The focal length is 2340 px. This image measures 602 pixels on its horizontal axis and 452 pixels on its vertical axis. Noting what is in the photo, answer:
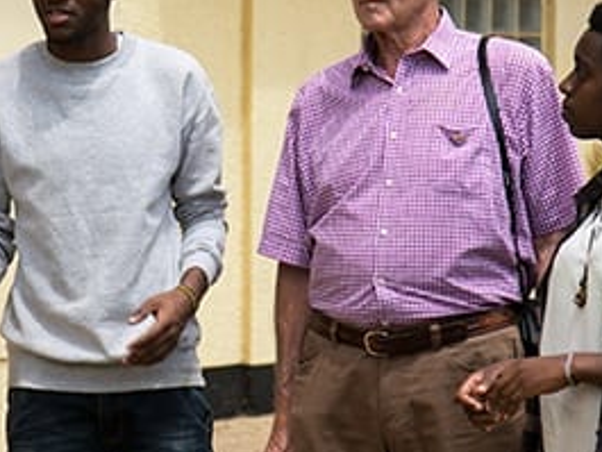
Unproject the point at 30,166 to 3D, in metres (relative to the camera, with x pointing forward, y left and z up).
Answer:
(5.15, 0.60, 0.13)

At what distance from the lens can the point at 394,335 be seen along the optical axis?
203 inches

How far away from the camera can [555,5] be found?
49.7ft

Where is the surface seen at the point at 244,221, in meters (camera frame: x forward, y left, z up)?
(13.49, 0.33, 0.03)

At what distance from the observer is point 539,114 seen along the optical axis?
5.22 meters

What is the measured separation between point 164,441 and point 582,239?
104 centimetres

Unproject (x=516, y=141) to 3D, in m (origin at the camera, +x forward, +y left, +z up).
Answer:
(5.19, -0.47, 0.18)

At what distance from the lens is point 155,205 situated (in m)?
5.18

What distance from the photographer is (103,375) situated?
16.8 ft

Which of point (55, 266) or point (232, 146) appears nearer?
point (55, 266)

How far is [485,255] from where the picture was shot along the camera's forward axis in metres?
5.16

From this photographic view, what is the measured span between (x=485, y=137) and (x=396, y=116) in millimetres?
201

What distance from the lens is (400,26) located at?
5.21 meters

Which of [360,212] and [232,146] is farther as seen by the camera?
[232,146]

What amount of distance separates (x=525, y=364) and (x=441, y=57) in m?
0.83

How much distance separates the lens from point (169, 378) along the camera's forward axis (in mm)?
5168

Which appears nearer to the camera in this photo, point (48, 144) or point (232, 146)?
point (48, 144)

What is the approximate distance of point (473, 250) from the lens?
5.15 m

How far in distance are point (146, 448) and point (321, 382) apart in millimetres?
424

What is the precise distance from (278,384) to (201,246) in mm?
411

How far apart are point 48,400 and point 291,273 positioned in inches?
26.5
